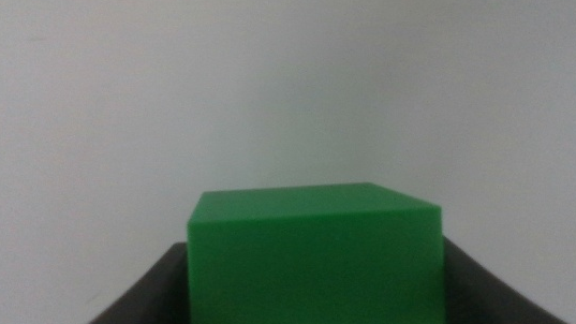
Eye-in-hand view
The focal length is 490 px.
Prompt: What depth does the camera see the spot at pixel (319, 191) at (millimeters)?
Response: 154 mm

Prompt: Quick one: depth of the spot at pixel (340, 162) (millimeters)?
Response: 180 mm

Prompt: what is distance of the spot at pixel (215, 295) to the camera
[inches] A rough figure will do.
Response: 4 in

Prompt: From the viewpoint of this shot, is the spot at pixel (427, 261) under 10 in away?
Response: yep

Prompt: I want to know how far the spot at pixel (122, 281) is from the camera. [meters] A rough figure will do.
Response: 0.18 m

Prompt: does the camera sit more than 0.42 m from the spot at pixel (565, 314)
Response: nope

